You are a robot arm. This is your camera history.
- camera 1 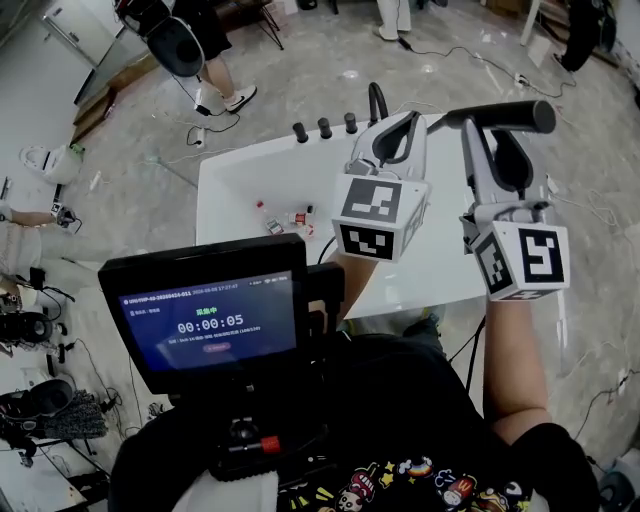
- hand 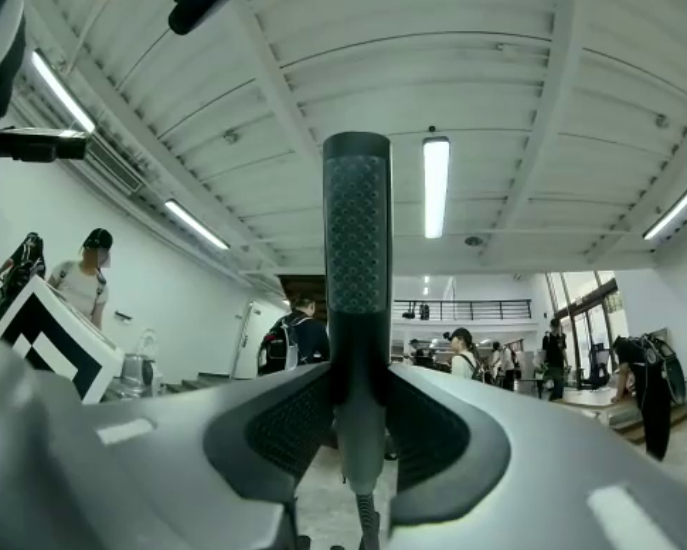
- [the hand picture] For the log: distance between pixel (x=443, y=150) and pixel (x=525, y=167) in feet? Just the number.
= 2.9
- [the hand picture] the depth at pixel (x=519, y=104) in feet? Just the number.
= 3.2
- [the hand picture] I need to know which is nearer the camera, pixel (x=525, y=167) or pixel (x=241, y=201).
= pixel (x=525, y=167)
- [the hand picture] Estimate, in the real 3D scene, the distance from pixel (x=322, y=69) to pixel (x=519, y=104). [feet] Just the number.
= 4.8
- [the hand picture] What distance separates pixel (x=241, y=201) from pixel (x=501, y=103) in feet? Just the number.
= 10.2
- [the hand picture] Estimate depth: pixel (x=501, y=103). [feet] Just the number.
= 3.4
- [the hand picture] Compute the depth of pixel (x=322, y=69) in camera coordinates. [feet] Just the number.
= 3.7
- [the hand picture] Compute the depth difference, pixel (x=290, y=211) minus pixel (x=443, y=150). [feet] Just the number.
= 5.1
